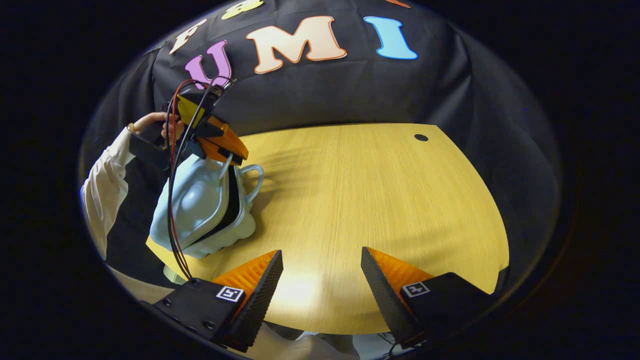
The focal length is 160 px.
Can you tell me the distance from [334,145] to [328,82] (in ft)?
0.975

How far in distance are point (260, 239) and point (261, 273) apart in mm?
254

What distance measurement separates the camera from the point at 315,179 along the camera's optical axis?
1.448 feet

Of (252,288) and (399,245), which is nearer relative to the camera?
(252,288)

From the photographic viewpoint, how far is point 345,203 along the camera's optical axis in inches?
14.47

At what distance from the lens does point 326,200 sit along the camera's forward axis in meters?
0.383

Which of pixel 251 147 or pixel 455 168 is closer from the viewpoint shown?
pixel 455 168

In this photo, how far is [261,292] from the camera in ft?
0.253

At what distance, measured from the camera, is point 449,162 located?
39.8 cm

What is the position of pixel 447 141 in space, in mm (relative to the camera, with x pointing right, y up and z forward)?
(516, 203, 478)

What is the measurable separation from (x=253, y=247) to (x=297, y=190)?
201 mm

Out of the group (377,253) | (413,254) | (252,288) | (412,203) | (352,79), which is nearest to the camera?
(252,288)

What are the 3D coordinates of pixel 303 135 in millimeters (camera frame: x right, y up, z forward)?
(-72, 236, 645)

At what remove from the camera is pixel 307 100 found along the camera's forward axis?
1.889 ft

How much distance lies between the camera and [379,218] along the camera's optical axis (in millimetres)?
321

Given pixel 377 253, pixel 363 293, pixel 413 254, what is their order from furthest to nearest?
pixel 413 254 → pixel 363 293 → pixel 377 253

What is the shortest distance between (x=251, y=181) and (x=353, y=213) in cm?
32.9

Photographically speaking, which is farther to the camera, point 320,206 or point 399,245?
point 320,206

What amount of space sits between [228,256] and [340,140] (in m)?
0.551

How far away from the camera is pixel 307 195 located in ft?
1.326

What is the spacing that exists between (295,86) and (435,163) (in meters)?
0.600

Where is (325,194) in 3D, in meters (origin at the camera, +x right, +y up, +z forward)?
(0.012, -0.025, 0.398)

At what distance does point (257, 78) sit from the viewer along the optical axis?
488mm
